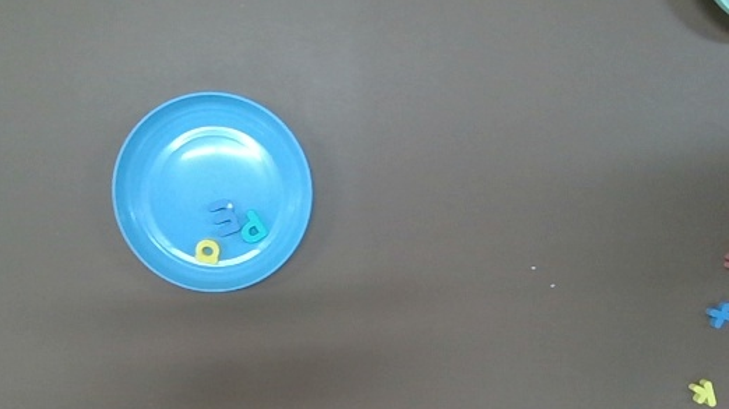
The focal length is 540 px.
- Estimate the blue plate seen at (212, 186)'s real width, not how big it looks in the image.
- 7.8 inches.
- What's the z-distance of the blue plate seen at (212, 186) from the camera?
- 21.9 inches.
